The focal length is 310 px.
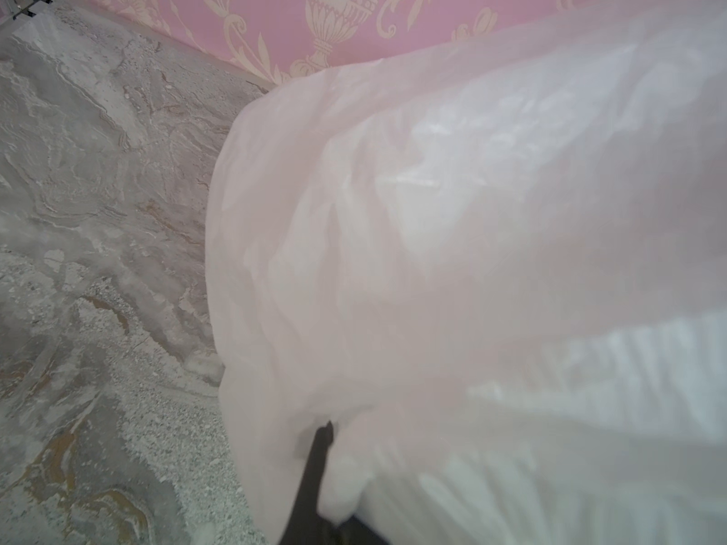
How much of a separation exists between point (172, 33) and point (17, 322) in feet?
1.136

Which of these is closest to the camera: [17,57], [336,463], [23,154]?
[336,463]

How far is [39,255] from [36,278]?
0.017 m

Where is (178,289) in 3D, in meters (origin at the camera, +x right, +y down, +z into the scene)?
(-0.141, 0.012, 0.220)

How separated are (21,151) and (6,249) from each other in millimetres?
82

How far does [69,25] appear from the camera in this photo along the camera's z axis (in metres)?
0.275

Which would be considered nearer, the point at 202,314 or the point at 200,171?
the point at 202,314

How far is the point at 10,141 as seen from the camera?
8.26 inches

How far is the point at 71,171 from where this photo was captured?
0.220 m

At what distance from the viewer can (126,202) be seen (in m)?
0.230

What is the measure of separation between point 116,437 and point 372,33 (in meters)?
0.413

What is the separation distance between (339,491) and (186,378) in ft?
0.586

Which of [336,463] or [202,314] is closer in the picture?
[336,463]

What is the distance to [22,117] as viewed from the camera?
0.221 m

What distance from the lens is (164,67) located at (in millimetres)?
303

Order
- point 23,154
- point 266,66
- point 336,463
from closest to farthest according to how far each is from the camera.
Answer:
1. point 336,463
2. point 23,154
3. point 266,66

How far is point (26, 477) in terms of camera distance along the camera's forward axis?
0.149 metres

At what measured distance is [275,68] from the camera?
0.373m

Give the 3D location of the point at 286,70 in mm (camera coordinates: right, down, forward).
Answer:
(-98, -238, 373)

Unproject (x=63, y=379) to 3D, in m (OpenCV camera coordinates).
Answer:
(-0.183, 0.061, 0.171)

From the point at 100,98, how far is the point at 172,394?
26.2 cm

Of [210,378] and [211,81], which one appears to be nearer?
[210,378]

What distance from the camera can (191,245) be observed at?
238 millimetres
